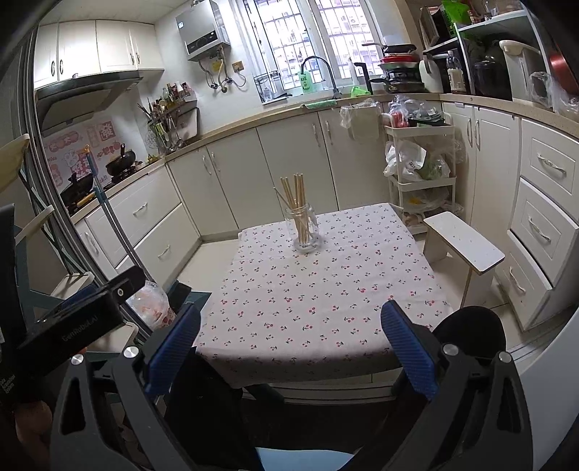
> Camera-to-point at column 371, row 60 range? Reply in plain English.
In this image, the depth of the point at column 371, row 60 is roughly 1.31 meters.
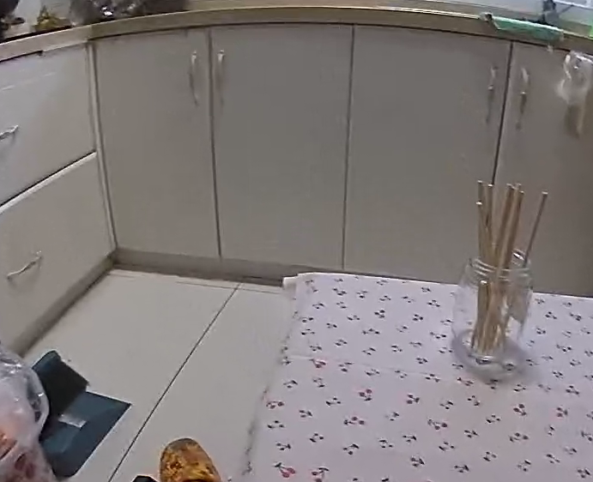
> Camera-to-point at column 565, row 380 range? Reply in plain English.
In this image, the depth of the point at column 565, row 380 is roughly 0.53 meters.
